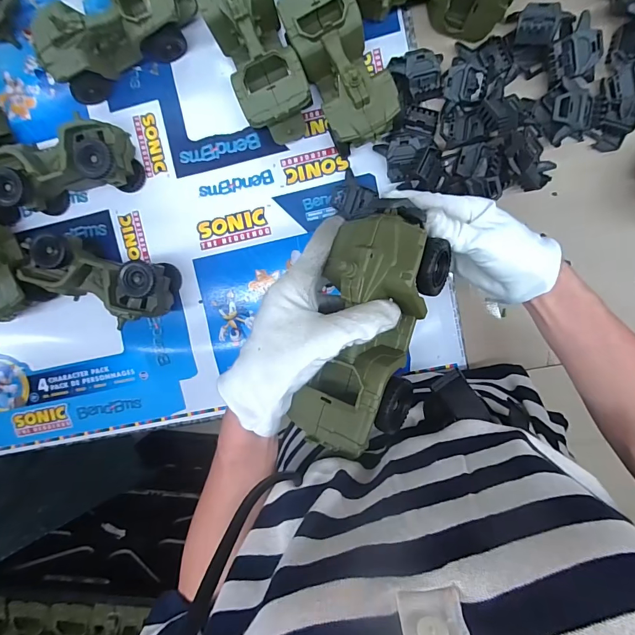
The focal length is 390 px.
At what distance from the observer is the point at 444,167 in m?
0.480

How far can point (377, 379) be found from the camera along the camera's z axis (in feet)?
0.905

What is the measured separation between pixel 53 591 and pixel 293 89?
0.893 meters

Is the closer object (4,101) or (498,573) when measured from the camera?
(498,573)

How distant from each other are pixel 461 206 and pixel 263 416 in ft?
0.755

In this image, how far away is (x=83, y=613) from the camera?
66.9 centimetres

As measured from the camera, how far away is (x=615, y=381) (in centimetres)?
30.4

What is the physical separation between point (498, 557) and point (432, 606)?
0.040 meters

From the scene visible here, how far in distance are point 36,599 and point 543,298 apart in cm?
92.0

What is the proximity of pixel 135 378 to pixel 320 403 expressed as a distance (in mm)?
368

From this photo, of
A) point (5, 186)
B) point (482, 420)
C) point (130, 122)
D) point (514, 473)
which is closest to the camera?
point (514, 473)

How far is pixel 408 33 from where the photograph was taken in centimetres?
47.7

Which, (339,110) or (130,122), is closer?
(339,110)

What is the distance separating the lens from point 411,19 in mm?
473

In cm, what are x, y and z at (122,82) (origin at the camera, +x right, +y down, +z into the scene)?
(-25.1, -30.3, 51.0)

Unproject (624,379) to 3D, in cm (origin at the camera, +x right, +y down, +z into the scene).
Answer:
(23.7, 4.8, 30.0)

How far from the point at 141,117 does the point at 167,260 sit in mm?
186

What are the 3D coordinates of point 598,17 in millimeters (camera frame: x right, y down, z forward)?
(326, -348, 456)

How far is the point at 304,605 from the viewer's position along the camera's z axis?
185mm

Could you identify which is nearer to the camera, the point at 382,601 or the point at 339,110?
the point at 382,601

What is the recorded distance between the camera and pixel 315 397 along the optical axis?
0.299 m

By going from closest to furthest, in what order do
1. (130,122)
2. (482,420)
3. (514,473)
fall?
1. (514,473)
2. (482,420)
3. (130,122)

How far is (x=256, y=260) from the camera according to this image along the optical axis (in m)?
0.524
